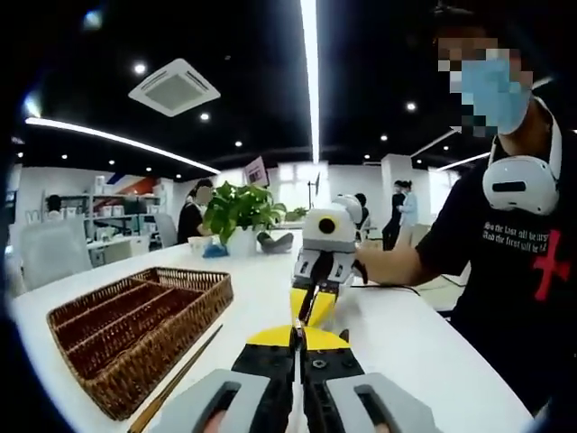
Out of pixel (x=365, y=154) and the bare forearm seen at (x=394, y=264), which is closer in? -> the bare forearm seen at (x=394, y=264)
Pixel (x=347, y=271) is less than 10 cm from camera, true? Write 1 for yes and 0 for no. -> 0
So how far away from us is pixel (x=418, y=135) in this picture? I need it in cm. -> roughly 308.7 cm
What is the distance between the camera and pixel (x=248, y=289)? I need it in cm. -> roughly 41.4 cm
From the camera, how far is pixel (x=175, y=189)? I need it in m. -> roughly 4.826 m
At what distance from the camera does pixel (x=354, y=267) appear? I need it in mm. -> roughly 267 mm
